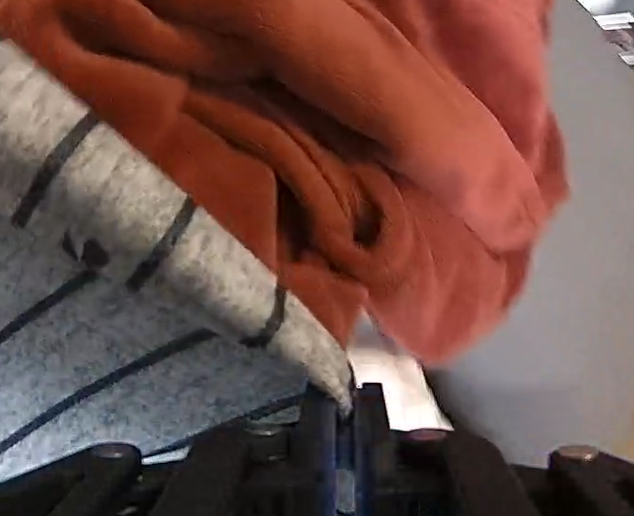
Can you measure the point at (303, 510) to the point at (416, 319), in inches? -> 12.5
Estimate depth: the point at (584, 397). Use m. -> 0.637
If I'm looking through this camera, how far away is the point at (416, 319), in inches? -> 15.9
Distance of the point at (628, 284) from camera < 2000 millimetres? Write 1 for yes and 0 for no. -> 1
